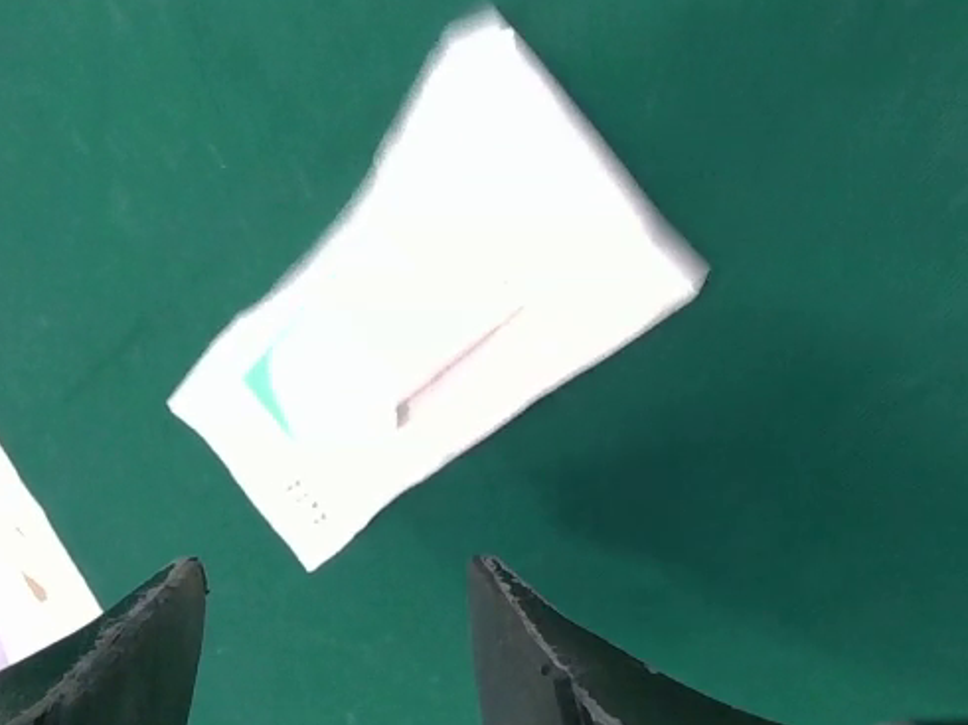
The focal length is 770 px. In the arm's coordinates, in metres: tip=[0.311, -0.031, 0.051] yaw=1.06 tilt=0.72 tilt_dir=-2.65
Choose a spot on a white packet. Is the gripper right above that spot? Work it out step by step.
White packet: pixel (496, 257)
Going straight down, the gripper lands at: (437, 493)
Error right in the image ≈ 0.011 m
Error up in the image ≈ 0.056 m
Image right, in the arm's axes = (cos(yaw), sin(yaw)) = (cos(1.06), sin(1.06)) = (0.489, 0.872)
Image up, in the arm's axes = (-sin(yaw), cos(yaw)) = (-0.872, 0.489)
Move = error right · image right + error up · image up = 0.011 · (0.489, 0.872) + 0.056 · (-0.872, 0.489) = (-0.043, 0.037) m
New position = tip + move = (0.311, -0.031) + (-0.043, 0.037) = (0.268, 0.006) m
Distance to move = √((-0.043)² + 0.037²) = 0.057 m
Lined up (within 0.02 m)? 0.057 ≥ 0.02, so no
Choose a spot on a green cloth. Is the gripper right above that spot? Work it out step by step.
Green cloth: pixel (87, 151)
Going straight down, the gripper lands at: (437, 493)
Error right in the image ≈ -0.107 m
Error up in the image ≈ 0.065 m
Image right, in the arm's axes = (cos(yaw), sin(yaw)) = (cos(1.06), sin(1.06)) = (0.489, 0.872)
Image up, in the arm's axes = (-sin(yaw), cos(yaw)) = (-0.872, 0.489)
Move = error right · image right + error up · image up = -0.107 · (0.489, 0.872) + 0.065 · (-0.872, 0.489) = (-0.109, -0.062) m
New position = tip + move = (0.311, -0.031) + (-0.109, -0.062) = (0.202, -0.093) m
Distance to move = √((-0.109)² + (-0.062)²) = 0.125 m
Lined up (within 0.02 m)? 0.125 ≥ 0.02, so no
